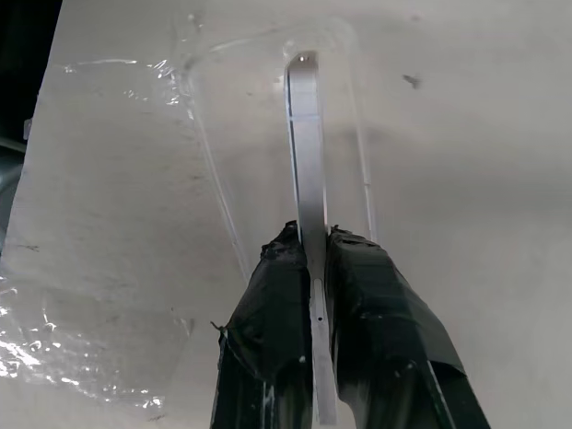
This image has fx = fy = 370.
| the spot at (x=29, y=268) camera range (cm) | 16.4 |
| the spot at (x=68, y=114) camera range (cm) | 16.8 |
| the white smartphone near (x=306, y=170) camera range (cm) | 8.2 |
| the spot at (x=77, y=353) camera range (cm) | 16.1 |
| the spot at (x=173, y=258) camera range (cm) | 16.1 |
| the spot at (x=36, y=306) camera range (cm) | 16.3 |
| measured distance the white smartphone near (x=306, y=170) to the spot at (x=173, y=258) (cm) | 10.1 |
| camera-to-spot at (x=81, y=117) distance (cm) | 16.8 |
